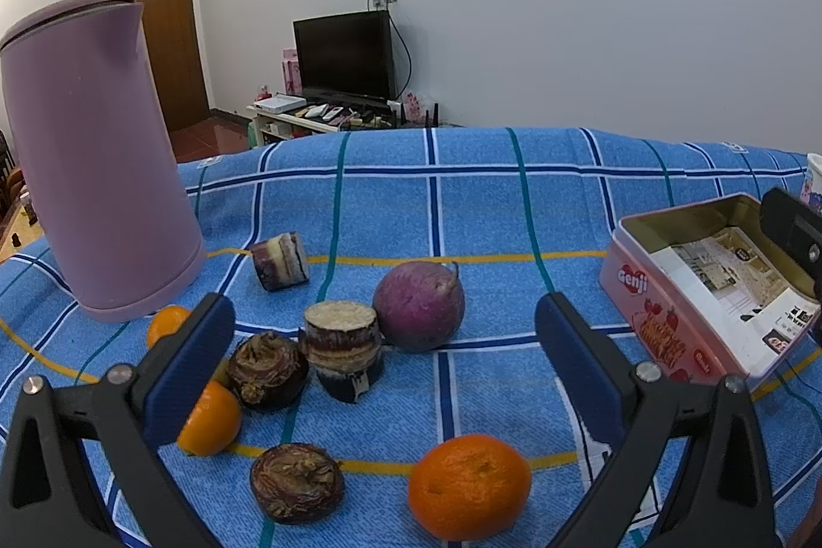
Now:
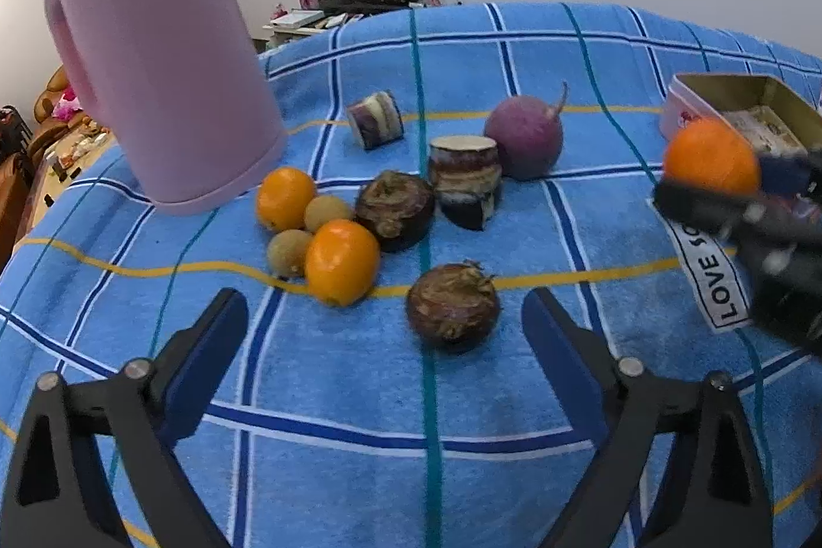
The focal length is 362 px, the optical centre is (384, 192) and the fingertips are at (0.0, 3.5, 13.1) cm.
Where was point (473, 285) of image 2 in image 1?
[306, 476]
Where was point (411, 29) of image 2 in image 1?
[339, 159]
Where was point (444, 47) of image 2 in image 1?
[369, 181]
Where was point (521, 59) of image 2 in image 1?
[450, 198]
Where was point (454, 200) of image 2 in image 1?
[323, 373]
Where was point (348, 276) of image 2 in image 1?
[202, 434]
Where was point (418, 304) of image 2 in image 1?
[255, 479]
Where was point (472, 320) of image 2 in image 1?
[301, 506]
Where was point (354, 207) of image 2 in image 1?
[228, 362]
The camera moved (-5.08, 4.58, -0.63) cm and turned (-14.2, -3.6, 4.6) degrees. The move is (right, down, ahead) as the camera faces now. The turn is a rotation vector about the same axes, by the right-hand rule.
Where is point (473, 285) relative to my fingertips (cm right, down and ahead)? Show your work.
Match in image 1: (306, 476)
Lens distortion: too large to triangulate
Estimated depth ≈ 14.4 cm
Right of the camera ≈ 3.7 cm
Down from the camera ≈ 3.9 cm
From the fingertips = (right, down, depth) - fingertips = (3.7, 3.9, 14.4) - (0.0, 3.5, 13.1) = (3.7, 0.4, 1.3) cm
Would the fingertips close on that exact spot? maybe
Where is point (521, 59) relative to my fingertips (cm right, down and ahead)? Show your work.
Match in image 1: (450, 198)
Lens distortion: too large to triangulate
Estimated depth ≈ 28.7 cm
Right of the camera ≈ 12.1 cm
Down from the camera ≈ -11.8 cm
From the fingertips = (right, down, depth) - fingertips = (12.1, -11.8, 28.7) - (0.0, 3.5, 13.1) = (12.1, -15.3, 15.6) cm
Would the fingertips close on that exact spot? no
